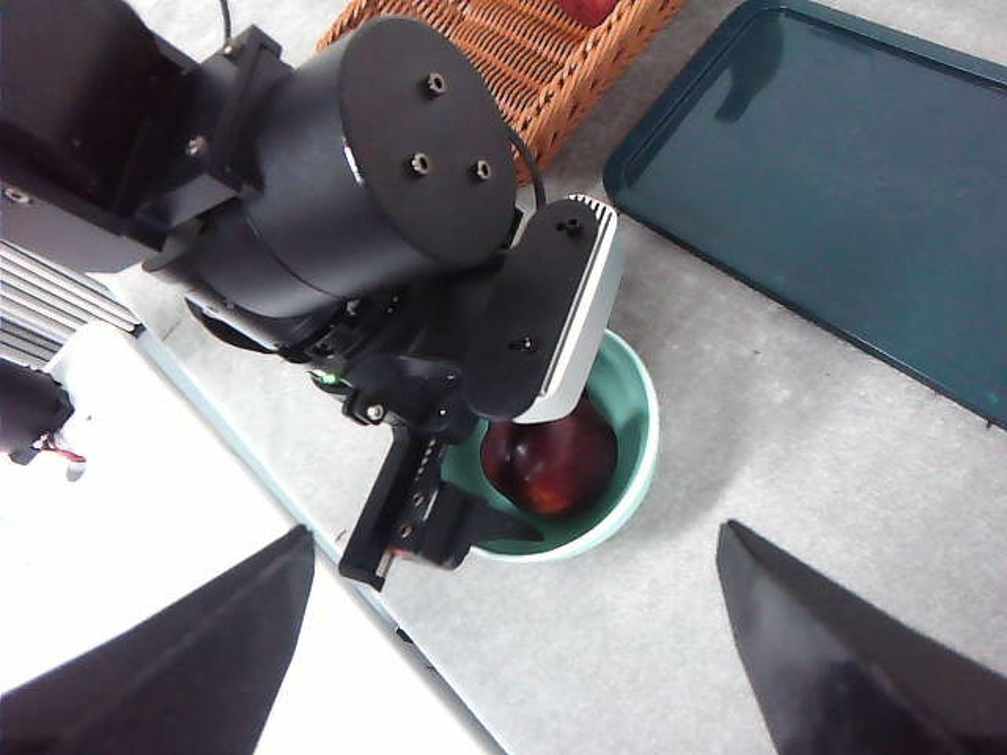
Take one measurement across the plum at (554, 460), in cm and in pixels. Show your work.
Real size ≈ 6.0 cm
Opposite edges: (491, 482), (615, 441)
Size in the image = sqrt((615 - 491)^2 + (482 - 441)^2) = 131 px
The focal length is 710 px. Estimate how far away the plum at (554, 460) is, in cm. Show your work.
Depth = focal length * real size / size in the image = 710 * 6.0 / 131 = 32.5 cm
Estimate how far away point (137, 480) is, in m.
0.476
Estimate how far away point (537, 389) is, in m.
0.185
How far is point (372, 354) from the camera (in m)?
0.221
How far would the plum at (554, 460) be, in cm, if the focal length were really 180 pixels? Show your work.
Depth = focal length * real size / size in the image = 180 * 6.0 / 131 = 8.2 cm
